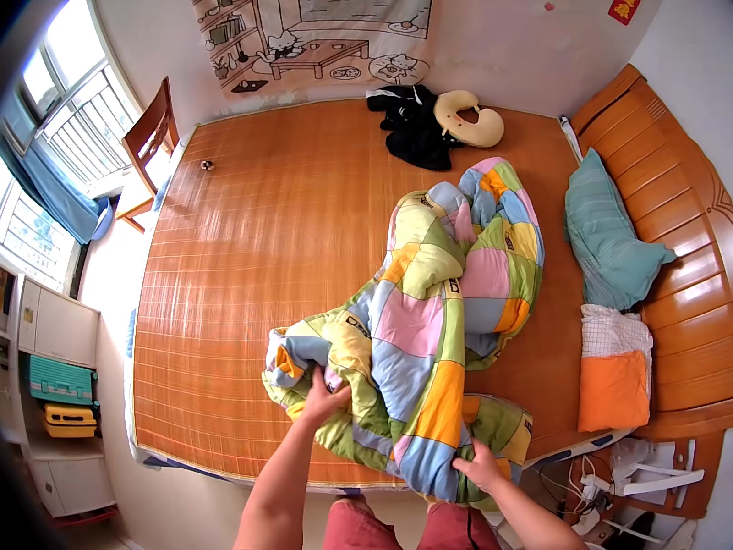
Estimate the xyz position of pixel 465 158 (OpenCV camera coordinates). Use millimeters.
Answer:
(381, -464, 1001)

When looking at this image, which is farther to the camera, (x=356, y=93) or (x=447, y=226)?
(x=356, y=93)

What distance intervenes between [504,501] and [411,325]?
406 millimetres

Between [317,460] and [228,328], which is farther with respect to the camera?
[228,328]

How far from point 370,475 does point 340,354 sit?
0.425 metres

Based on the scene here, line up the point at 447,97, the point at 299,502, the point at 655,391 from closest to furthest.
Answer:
the point at 299,502 < the point at 655,391 < the point at 447,97

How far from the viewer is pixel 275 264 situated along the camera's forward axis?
2.842 feet

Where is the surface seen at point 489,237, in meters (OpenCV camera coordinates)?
(0.340, -0.105, 0.730)

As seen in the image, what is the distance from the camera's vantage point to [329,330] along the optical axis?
0.588m

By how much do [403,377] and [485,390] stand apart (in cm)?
36.7

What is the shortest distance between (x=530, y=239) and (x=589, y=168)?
1.755 ft

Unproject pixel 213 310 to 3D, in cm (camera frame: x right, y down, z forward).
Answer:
(-49.9, 11.0, 81.4)

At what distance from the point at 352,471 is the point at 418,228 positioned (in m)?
0.699

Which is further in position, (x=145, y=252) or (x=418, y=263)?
(x=145, y=252)

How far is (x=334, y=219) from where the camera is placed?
0.917m

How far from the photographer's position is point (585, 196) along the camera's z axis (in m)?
0.810

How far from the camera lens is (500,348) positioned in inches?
29.10

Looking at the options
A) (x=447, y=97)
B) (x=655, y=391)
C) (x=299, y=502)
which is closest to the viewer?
(x=299, y=502)

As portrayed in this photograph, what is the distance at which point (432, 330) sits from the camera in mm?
563

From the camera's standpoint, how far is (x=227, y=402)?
0.717 metres

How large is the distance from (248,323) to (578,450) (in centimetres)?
116.0

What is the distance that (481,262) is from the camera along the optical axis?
694mm

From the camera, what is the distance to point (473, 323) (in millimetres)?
664
